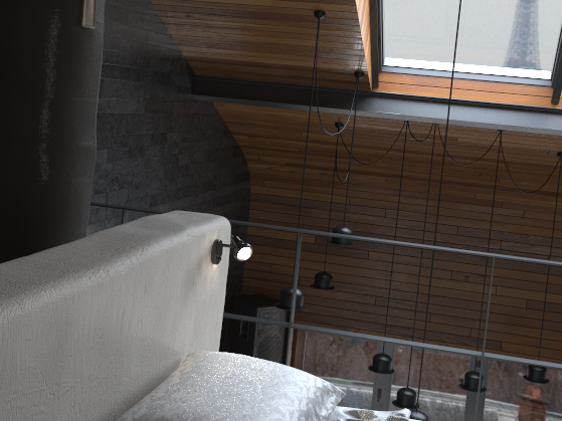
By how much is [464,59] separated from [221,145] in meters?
2.38

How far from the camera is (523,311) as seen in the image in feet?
28.6

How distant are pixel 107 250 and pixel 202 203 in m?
5.19

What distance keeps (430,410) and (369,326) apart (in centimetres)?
123

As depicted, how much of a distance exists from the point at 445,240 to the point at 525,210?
81 centimetres

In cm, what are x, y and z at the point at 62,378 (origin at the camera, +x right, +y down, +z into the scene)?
(-47, 36, 195)

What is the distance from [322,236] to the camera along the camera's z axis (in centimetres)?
906

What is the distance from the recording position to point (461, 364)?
9.37 m

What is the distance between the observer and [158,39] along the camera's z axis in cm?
600

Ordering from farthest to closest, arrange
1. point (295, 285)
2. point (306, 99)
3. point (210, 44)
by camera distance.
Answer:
point (306, 99) → point (210, 44) → point (295, 285)

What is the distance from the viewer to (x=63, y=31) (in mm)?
3367

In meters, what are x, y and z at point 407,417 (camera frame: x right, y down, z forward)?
(0.36, 0.59, 2.61)

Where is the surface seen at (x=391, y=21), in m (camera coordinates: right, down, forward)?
(0.80, -1.36, 6.35)

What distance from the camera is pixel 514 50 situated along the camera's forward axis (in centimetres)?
633

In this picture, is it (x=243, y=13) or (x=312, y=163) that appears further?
(x=312, y=163)

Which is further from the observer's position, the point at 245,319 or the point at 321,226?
the point at 321,226

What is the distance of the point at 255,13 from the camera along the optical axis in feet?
18.7

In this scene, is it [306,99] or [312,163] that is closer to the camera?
[306,99]

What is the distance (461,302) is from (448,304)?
0.13 meters

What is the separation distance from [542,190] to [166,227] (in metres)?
6.07

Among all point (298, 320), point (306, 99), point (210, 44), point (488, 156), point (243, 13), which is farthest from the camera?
point (298, 320)

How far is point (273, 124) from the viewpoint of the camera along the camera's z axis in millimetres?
7697

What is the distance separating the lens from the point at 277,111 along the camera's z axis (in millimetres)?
7368
